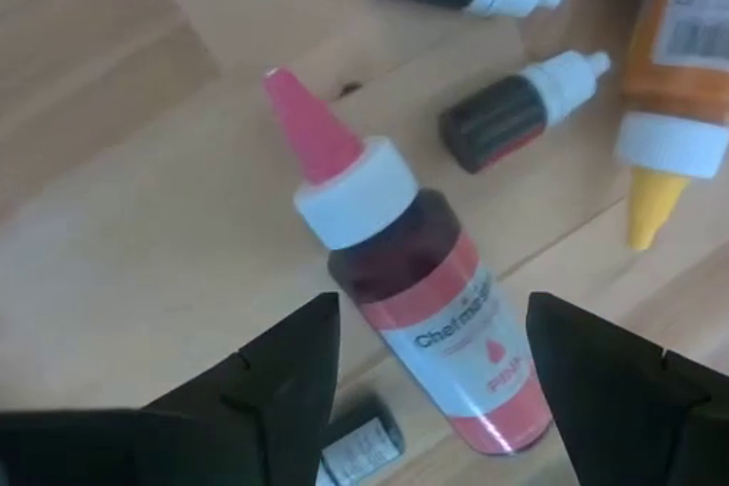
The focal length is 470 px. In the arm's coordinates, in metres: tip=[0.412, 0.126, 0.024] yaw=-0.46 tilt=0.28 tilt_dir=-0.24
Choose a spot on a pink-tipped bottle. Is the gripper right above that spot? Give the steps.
Pink-tipped bottle: at (412, 276)
Spot straight below the gripper: (433, 305)
Error right in the image ≈ -0.005 m
Error up in the image ≈ 0.008 m
Image right, in the arm's axes = (cos(yaw), sin(yaw)) = (cos(-0.46), sin(-0.46)) = (0.896, -0.444)
Image up, in the arm's axes = (-sin(yaw), cos(yaw)) = (0.444, 0.896)
Move = error right * image right + error up * image up = -0.005 * (0.896, -0.444) + 0.008 * (0.444, 0.896) = (-0.001, 0.009) m
New position = tip + move = (0.412, 0.126) + (-0.001, 0.009) = (0.411, 0.135) m
Length of the move = sqrt((-0.001)^2 + 0.009^2) = 0.009 m
Lined up (within 0.02 m)? 0.009 < 0.02, so yes
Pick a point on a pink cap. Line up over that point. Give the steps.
Pink cap: at (326, 144)
Spot straight below the gripper: (433, 305)
Error right in the image ≈ -0.023 m
Error up in the image ≈ 0.037 m
Image right, in the arm's axes = (cos(yaw), sin(yaw)) = (cos(-0.46), sin(-0.46)) = (0.896, -0.444)
Image up, in the arm's axes = (-sin(yaw), cos(yaw)) = (0.444, 0.896)
Move = error right * image right + error up * image up = -0.023 * (0.896, -0.444) + 0.037 * (0.444, 0.896) = (-0.004, 0.043) m
New position = tip + move = (0.412, 0.126) + (-0.004, 0.043) = (0.408, 0.169) m
Length of the move = sqrt((-0.004)^2 + 0.043^2) = 0.043 m
Lined up to begin with (within 0.02 m)? 0.043 >= 0.02, so no
